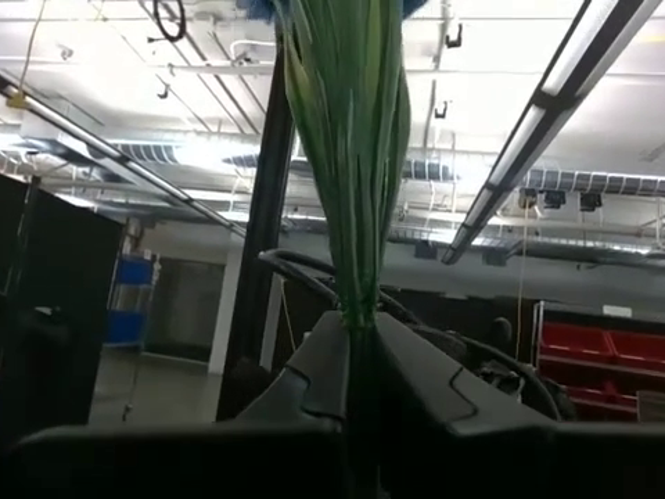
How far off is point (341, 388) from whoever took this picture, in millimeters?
67
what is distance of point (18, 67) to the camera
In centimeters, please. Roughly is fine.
359
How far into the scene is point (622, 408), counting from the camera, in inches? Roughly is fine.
135
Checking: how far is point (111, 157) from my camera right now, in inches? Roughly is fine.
161
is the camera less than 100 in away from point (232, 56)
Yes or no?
no
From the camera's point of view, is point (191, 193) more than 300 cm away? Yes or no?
yes
